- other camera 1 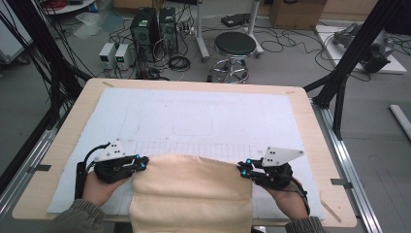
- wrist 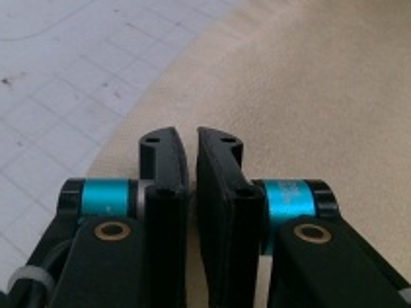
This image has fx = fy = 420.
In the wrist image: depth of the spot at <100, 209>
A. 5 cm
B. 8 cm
B. 8 cm
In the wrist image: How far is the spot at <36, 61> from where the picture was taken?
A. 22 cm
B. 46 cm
A. 22 cm
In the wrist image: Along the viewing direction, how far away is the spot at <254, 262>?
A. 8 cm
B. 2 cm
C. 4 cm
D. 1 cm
A. 8 cm
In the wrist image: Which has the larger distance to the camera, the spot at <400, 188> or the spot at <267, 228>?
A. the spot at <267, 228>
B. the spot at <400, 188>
B. the spot at <400, 188>
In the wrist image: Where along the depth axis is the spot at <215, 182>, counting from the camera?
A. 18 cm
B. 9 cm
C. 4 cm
B. 9 cm
